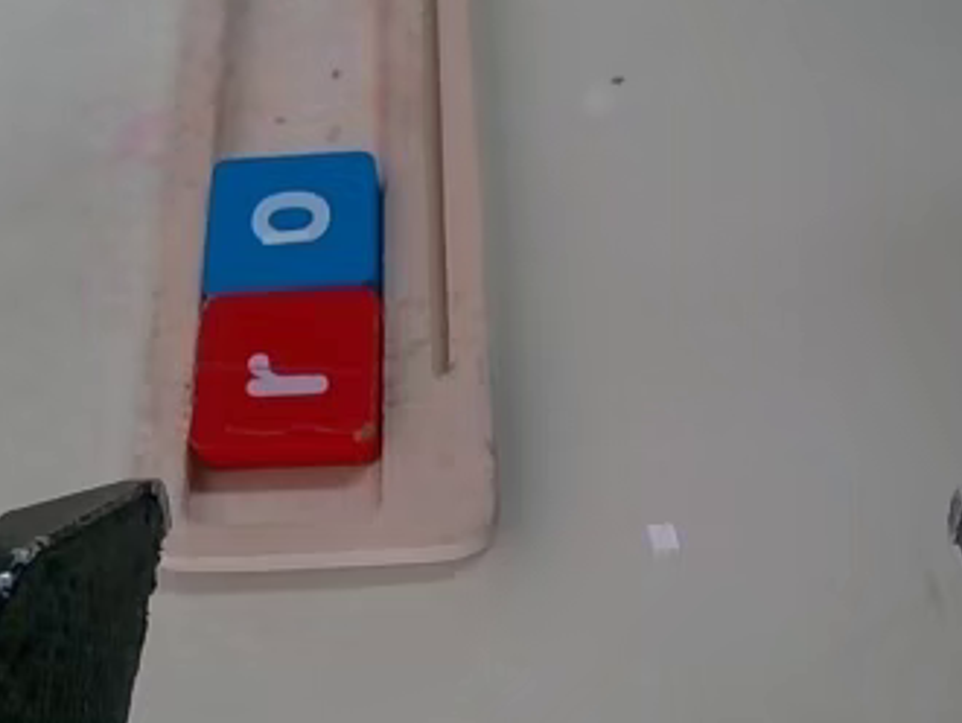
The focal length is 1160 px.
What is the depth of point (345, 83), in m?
0.224
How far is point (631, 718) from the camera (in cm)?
16.5
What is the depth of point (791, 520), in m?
0.179
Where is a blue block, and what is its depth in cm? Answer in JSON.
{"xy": [295, 220], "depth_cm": 20.1}
